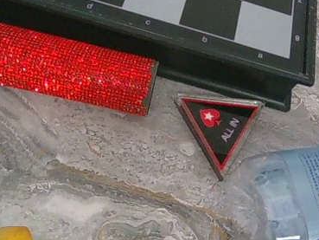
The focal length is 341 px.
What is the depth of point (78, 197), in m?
0.208
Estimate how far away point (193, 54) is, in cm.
22.5
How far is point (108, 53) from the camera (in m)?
0.214
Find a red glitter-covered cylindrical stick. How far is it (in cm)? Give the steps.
Pixel: (28, 61)
Endpoints: (25, 89), (37, 32)
Size in the image = sqrt((37 - 25)^2 + (89 - 32)^2) = 58 px
Real size ≈ 3.7 cm
Depth = focal length * real size / size in the image = 341 * 3.7 / 58 = 21.8 cm
